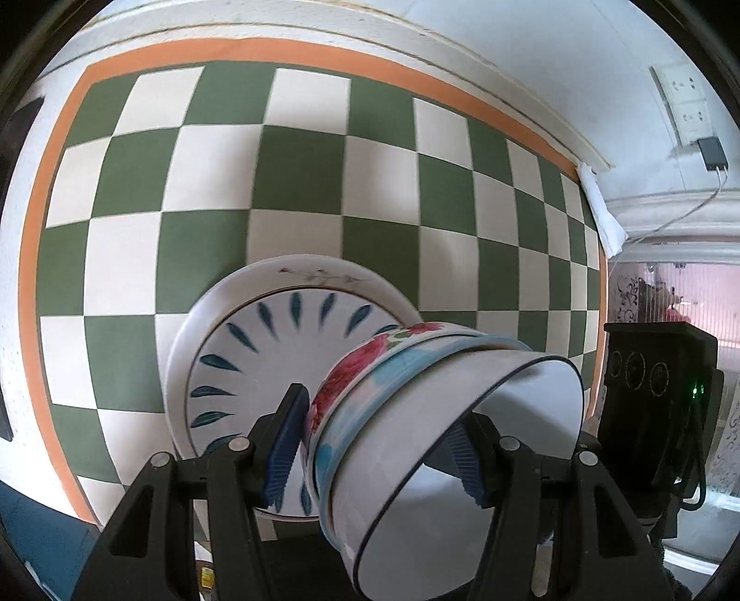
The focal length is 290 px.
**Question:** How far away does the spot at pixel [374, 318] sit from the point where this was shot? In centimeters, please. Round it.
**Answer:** 20 cm.

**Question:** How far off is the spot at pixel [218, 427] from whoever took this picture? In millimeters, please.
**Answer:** 159 mm.

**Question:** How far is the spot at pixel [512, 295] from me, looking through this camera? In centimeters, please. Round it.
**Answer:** 29 cm.

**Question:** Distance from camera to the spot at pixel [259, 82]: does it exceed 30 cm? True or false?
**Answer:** False.

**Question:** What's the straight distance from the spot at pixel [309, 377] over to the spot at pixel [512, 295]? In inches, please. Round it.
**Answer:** 9 in.

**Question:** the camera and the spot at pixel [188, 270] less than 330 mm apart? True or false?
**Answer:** True.

